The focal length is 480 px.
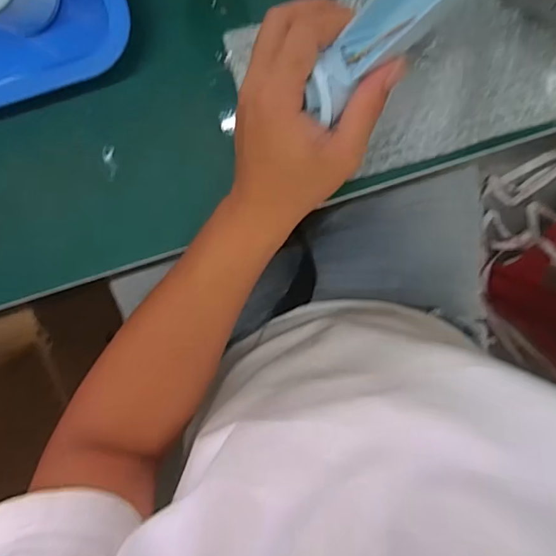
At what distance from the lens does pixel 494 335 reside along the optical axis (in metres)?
1.12

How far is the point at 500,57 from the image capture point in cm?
31.0

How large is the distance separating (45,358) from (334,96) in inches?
24.62

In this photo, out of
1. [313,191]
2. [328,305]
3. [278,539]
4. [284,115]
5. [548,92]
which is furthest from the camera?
[328,305]

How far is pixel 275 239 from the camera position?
308mm

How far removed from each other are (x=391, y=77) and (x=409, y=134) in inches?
2.97

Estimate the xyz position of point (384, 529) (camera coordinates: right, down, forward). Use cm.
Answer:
(4.7, 10.7, 23.6)

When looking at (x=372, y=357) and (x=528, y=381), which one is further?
(x=372, y=357)

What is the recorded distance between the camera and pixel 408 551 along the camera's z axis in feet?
0.74

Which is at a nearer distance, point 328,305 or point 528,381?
point 528,381

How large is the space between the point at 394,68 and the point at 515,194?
0.90 meters

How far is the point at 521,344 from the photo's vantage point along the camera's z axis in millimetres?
1091

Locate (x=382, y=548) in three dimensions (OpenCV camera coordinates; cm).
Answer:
(4.5, 11.2, 22.9)

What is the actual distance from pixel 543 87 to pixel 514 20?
1.93 inches

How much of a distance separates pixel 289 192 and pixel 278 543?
174mm

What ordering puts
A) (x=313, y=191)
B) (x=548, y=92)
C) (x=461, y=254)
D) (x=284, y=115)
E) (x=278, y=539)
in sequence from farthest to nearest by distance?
(x=461, y=254)
(x=548, y=92)
(x=313, y=191)
(x=284, y=115)
(x=278, y=539)

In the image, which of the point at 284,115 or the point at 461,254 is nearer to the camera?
the point at 284,115

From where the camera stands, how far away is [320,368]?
36.7 centimetres

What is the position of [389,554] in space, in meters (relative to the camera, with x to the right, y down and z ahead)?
(0.047, 0.113, 0.226)

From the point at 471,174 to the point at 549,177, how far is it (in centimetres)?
65.0

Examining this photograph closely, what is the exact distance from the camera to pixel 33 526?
28.7 cm

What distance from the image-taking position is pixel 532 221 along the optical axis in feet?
3.41

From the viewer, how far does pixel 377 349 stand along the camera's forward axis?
1.217ft
